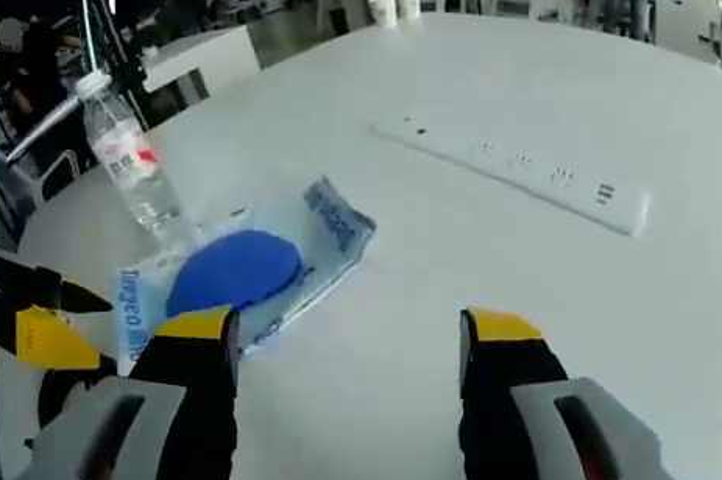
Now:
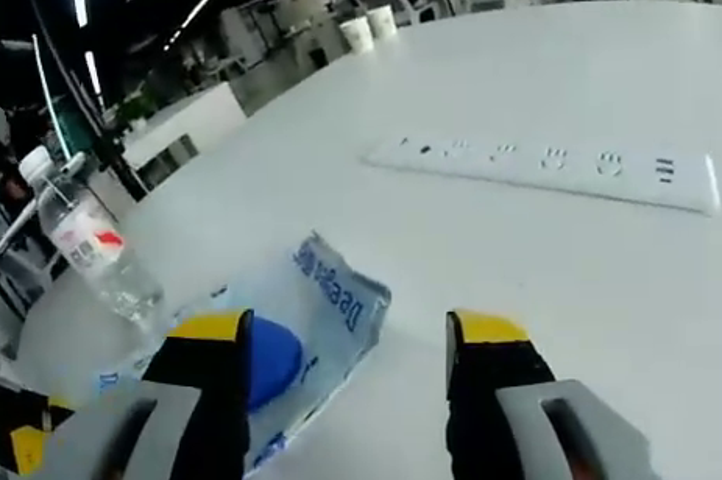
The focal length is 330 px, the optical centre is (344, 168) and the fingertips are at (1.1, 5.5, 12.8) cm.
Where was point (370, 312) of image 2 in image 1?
[360, 238]
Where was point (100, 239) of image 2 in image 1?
[140, 155]
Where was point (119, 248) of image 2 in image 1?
[153, 165]
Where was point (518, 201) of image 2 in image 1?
[485, 188]
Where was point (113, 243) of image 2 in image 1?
[149, 160]
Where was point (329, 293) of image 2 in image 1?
[329, 222]
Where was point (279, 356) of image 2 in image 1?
[283, 263]
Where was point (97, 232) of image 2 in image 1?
[138, 149]
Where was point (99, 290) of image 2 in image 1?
[128, 200]
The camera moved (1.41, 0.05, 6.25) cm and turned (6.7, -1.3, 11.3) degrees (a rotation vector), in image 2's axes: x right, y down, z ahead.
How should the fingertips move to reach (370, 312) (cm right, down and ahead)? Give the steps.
Match in image 1: (360, 238)
Lens distortion: too large to triangulate
Estimated depth: about 13.9 cm
Right of the camera: about 1.2 cm
Down from the camera: about 6.6 cm
Offset = (right, down, depth) - fingertips = (1.2, 6.6, 13.9) - (1.1, 5.5, 12.8) = (0.1, 1.1, 1.1) cm
Would closing now pinch that exact spot? maybe
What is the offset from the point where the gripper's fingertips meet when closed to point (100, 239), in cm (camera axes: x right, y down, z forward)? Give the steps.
Match in image 1: (140, 155)
Lens distortion: too large to triangulate
Estimated depth: about 21.0 cm
Right of the camera: about -19.9 cm
Down from the camera: about 5.8 cm
Offset = (right, down, depth) - fingertips = (-19.9, 5.8, 21.0) - (1.1, 5.5, 12.8) = (-21.0, 0.3, 8.2) cm
Would closing now pinch that exact spot? no
